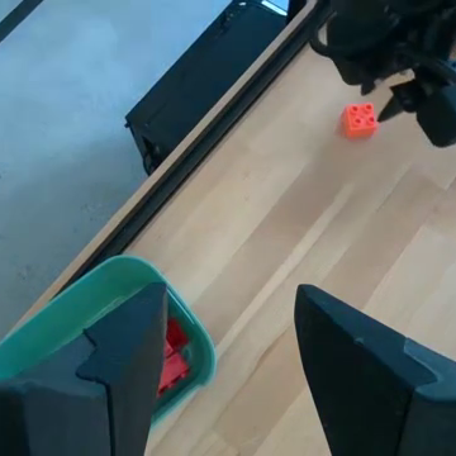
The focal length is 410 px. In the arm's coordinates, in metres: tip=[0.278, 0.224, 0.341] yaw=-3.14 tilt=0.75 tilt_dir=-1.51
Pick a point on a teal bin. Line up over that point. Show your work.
Teal bin: pixel (124, 272)
Spot straight below the gripper: (223, 380)
Offset right in the image: about -0.096 m
Offset up in the image: about 0.097 m
Image right, in the arm's axes = (cos(yaw), sin(yaw)) = (cos(-3.14), sin(-3.14)) = (-1.000, -0.002)
Image up, in the arm's axes = (-sin(yaw), cos(yaw)) = (0.002, -1.000)
Move = offset right * image right + offset up * image up = -0.096 * (-1.000, -0.002) + 0.097 * (0.002, -1.000) = (0.096, -0.097) m
New position = tip + move = (0.278, 0.224) + (0.096, -0.097) = (0.374, 0.127) m
Distance to move = sqrt(0.096^2 + (-0.097)^2) = 0.136 m
Lined up before the move (within 0.02 m)? 0.136 >= 0.02, so no
